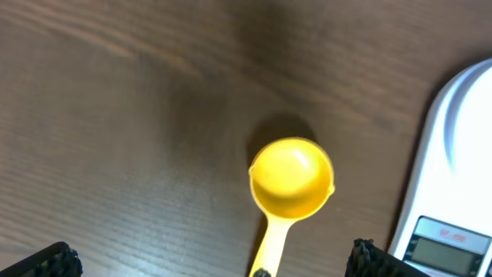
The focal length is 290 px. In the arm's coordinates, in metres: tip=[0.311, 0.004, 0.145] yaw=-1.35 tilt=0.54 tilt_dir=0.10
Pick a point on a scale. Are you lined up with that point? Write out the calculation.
Scale: at (444, 242)
Spot straight below the gripper: (200, 212)
Offset right in the picture: about 0.204 m
Offset up in the picture: about -0.021 m
Picture right, in the arm's axes = (cos(yaw), sin(yaw)) = (cos(-1.35), sin(-1.35)) = (0.219, -0.976)
Picture up, in the arm's axes = (-sin(yaw), cos(yaw)) = (0.976, 0.219)
Move = offset right * picture right + offset up * picture up = 0.204 * (0.219, -0.976) + (-0.021) * (0.976, 0.219) = (0.024, -0.204) m
New position = tip + move = (0.311, 0.004) + (0.024, -0.204) = (0.335, -0.200) m
Distance to move = sqrt(0.024^2 + (-0.204)^2) = 0.205 m
Lined up (within 0.02 m)? 0.205 >= 0.02, so no
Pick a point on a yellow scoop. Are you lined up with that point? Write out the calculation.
Yellow scoop: at (290, 172)
Spot straight below the gripper: (200, 212)
Offset right in the picture: about 0.077 m
Offset up in the picture: about 0.036 m
Picture right, in the arm's axes = (cos(yaw), sin(yaw)) = (cos(-1.35), sin(-1.35)) = (0.219, -0.976)
Picture up, in the arm's axes = (-sin(yaw), cos(yaw)) = (0.976, 0.219)
Move = offset right * picture right + offset up * picture up = 0.077 * (0.219, -0.976) + 0.036 * (0.976, 0.219) = (0.052, -0.067) m
New position = tip + move = (0.311, 0.004) + (0.052, -0.067) = (0.363, -0.063) m
Distance to move = sqrt(0.052^2 + (-0.067)^2) = 0.085 m
Lined up (within 0.02 m)? 0.085 >= 0.02, so no
